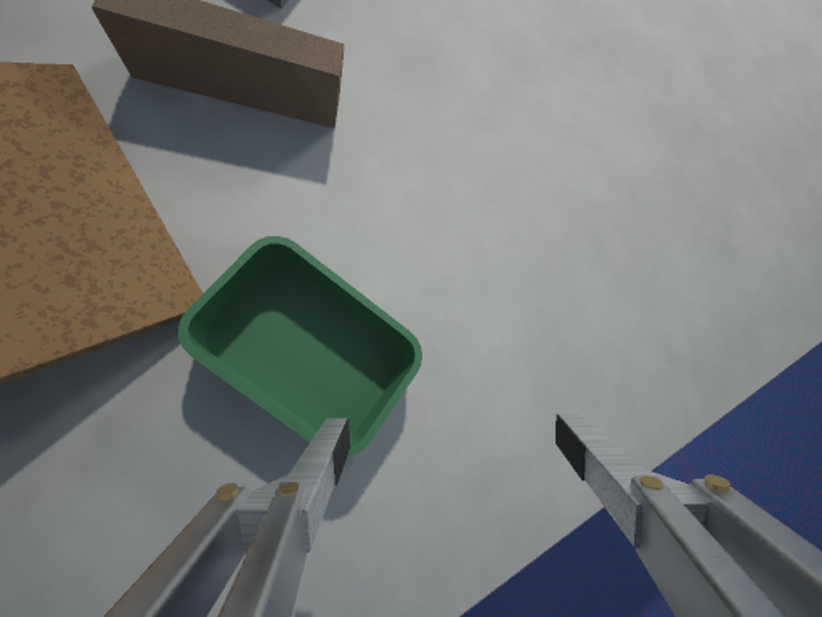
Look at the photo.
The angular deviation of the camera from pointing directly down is 19°.
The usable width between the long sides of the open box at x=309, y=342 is 67 millimeters.
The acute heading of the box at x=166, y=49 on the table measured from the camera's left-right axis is 5°.
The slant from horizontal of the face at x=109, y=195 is 20°.
